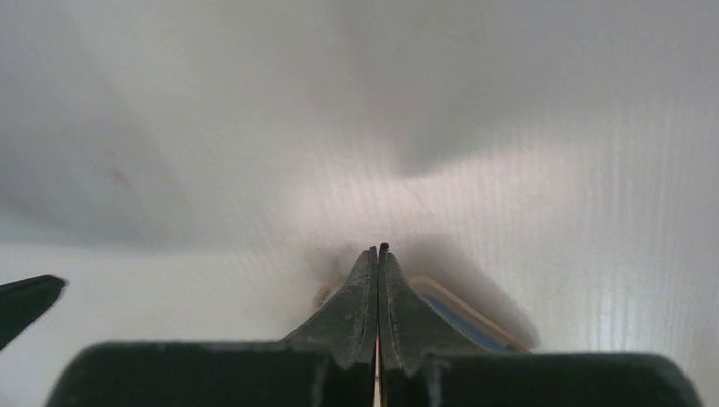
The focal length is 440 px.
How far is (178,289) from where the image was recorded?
0.241 metres

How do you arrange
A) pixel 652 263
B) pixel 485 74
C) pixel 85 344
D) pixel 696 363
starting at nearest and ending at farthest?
1. pixel 485 74
2. pixel 652 263
3. pixel 696 363
4. pixel 85 344

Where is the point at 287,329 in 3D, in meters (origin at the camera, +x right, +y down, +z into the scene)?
(-0.038, 0.068, 0.238)

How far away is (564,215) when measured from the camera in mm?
159

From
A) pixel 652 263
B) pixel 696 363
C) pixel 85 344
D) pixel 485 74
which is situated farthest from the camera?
pixel 85 344

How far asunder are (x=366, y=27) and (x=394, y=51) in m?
0.012

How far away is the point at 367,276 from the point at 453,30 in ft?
0.264

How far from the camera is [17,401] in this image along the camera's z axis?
0.378 meters

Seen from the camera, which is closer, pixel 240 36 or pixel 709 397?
pixel 240 36

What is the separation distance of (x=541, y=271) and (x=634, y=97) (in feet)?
0.250

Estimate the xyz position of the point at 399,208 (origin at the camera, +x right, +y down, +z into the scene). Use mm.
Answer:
(16, 2, 176)

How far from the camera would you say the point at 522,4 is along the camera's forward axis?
0.414 ft

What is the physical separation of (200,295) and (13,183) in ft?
0.351

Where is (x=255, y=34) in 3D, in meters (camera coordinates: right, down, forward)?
(-0.035, -0.058, 0.152)

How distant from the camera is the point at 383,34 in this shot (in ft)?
0.463

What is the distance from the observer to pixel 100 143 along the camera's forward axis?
0.648 feet

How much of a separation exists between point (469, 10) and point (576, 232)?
9.1 centimetres

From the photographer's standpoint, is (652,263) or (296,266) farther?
(296,266)

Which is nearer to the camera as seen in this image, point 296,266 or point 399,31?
point 399,31

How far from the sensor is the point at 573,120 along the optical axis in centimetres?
14.0

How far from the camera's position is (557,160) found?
149mm

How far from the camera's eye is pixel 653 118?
13.3 centimetres

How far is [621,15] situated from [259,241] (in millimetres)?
164
